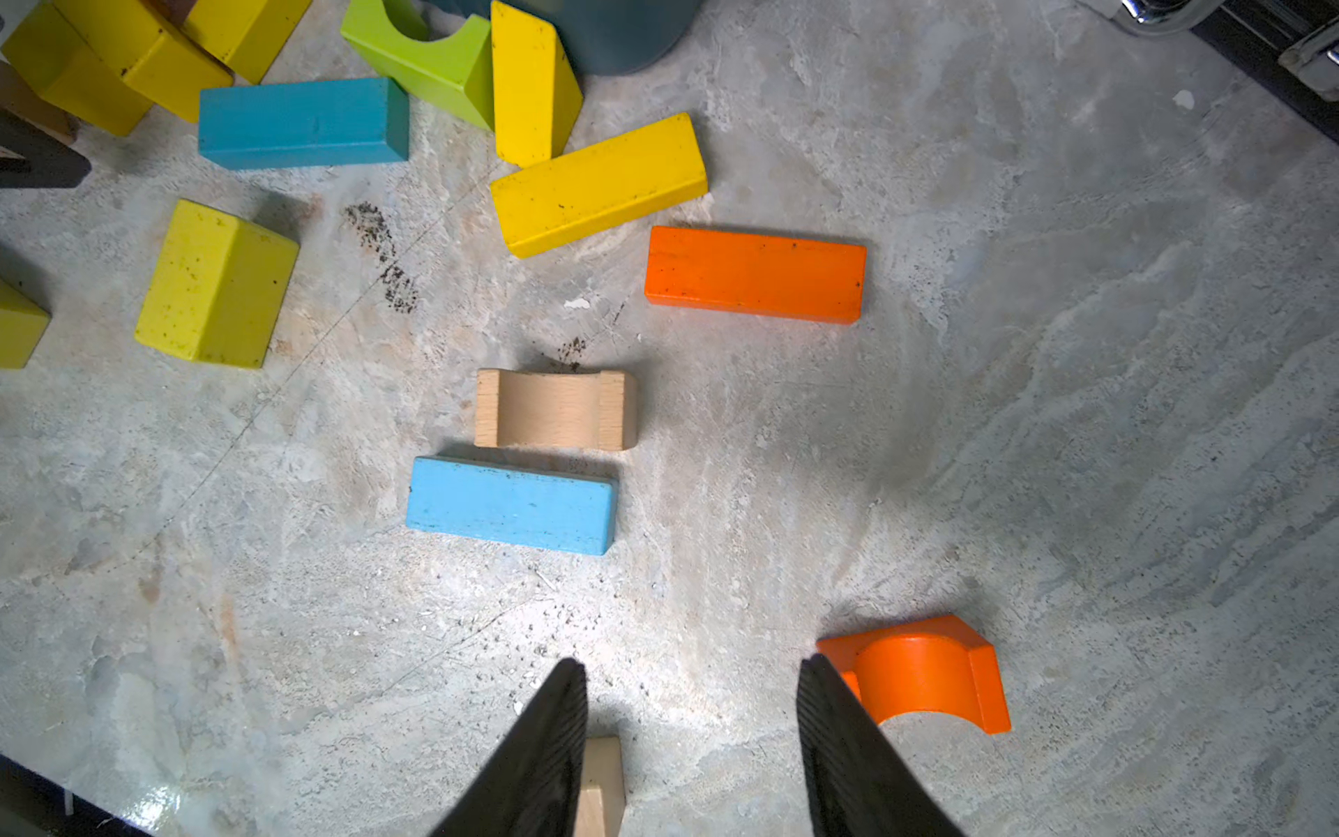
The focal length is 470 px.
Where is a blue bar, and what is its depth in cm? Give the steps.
Location: (314, 123)
Edge pixels: (199, 129), (408, 119)
Span in the image = sqrt((408 - 199)^2 + (129 - 119)^2) = 209 px
Actual span: about 9.1 cm
Depth = focal length * actual span / span in the image = 470 * 9.1 / 209 = 20.5 cm
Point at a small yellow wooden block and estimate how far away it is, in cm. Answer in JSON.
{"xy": [225, 263], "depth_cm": 19.2}
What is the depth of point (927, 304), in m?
0.20
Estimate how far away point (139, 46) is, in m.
0.20
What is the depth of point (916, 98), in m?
0.21
